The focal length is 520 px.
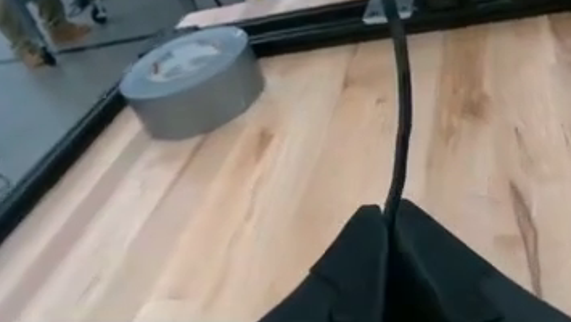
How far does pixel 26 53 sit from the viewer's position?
10.528 feet

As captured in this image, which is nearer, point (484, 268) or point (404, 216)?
point (484, 268)

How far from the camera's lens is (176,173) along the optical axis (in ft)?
1.540

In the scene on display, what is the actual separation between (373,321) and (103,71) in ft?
9.729

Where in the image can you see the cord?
(402, 131)

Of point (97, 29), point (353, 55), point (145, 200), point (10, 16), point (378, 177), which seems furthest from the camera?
point (97, 29)

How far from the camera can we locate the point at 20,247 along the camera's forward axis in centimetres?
46.1

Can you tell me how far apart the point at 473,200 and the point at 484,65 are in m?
0.164

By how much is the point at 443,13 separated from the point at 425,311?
18.69 inches

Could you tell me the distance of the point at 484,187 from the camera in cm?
33.3

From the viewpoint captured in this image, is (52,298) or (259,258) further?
(52,298)

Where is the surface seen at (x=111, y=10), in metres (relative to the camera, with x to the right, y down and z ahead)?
(-1.162, -1.021, 3.613)

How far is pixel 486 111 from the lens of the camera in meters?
0.390

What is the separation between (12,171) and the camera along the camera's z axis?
2259 mm

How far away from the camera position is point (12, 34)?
10.294 ft

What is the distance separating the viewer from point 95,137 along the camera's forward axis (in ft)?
1.875

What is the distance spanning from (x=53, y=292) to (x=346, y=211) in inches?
8.72

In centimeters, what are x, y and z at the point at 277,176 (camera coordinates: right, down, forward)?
(-0.5, 1.2, 41.8)
